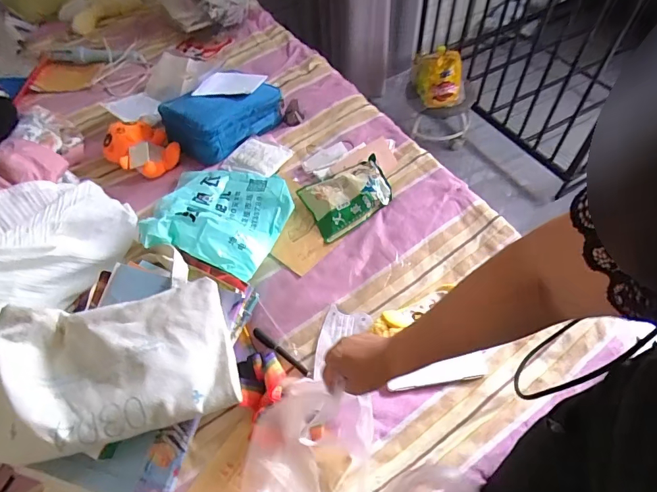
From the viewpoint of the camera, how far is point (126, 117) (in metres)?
1.135

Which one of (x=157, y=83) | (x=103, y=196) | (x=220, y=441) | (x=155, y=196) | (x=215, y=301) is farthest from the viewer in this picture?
(x=157, y=83)

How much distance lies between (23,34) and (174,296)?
1583 mm

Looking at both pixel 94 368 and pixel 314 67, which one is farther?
pixel 314 67

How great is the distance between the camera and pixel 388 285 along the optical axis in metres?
0.836

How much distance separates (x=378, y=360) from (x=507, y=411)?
1.130 feet

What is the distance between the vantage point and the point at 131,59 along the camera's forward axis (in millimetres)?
1438

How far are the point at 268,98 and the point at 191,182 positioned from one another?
324 millimetres

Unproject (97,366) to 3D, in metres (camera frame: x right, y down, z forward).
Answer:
(-0.301, 0.156, 0.539)

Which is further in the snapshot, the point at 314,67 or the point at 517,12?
the point at 517,12

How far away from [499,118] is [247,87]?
4.013 ft

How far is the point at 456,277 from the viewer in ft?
2.802

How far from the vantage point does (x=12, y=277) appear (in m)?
0.754

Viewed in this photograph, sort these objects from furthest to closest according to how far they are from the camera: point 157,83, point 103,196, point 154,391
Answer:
point 157,83, point 103,196, point 154,391

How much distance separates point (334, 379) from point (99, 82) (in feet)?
4.212

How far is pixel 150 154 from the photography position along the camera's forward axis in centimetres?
100.0

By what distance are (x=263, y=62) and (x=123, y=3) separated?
0.574m

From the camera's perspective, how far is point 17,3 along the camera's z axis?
1701 mm

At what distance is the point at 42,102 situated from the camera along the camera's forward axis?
129.8cm

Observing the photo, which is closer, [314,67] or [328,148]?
[328,148]

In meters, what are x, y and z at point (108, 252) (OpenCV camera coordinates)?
(-0.481, 0.014, 0.905)

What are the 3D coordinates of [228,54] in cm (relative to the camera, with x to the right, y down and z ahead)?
(-35.3, -67.2, 145.6)

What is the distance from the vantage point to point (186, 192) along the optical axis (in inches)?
36.43
